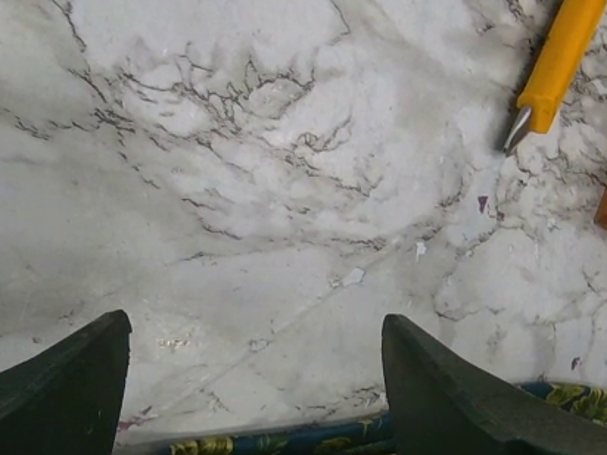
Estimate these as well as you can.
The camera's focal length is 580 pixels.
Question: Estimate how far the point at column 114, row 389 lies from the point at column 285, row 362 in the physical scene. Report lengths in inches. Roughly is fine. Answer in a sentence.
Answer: Measured point to point, the point at column 285, row 362 and the point at column 114, row 389 are 5 in apart.

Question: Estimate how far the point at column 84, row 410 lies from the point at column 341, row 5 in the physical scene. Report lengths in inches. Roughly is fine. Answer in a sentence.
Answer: Measured point to point, the point at column 341, row 5 and the point at column 84, row 410 are 7 in apart.

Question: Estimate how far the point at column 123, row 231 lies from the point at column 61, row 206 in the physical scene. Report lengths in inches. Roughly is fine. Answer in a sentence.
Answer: Measured point to point, the point at column 61, row 206 and the point at column 123, row 231 are 1 in apart.

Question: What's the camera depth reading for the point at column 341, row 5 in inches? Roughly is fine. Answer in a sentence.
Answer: The distance from the camera to the point at column 341, row 5 is 9 in.

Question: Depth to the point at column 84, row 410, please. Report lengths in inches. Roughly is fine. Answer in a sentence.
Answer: Looking through the camera, the point at column 84, row 410 is about 4 in away.

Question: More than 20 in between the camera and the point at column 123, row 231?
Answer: No

